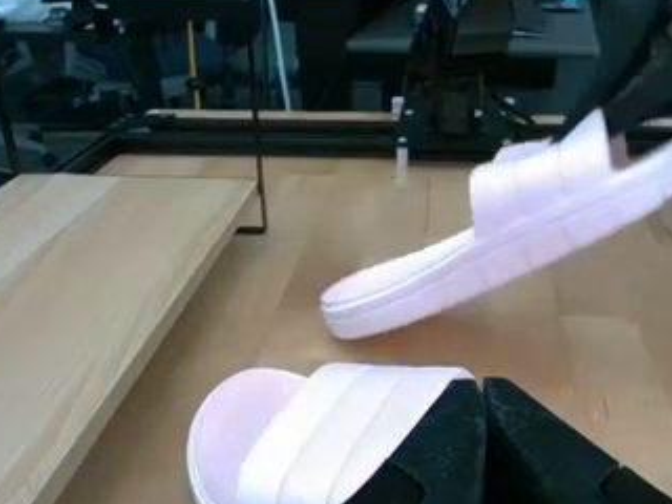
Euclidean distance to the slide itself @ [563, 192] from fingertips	9 inches
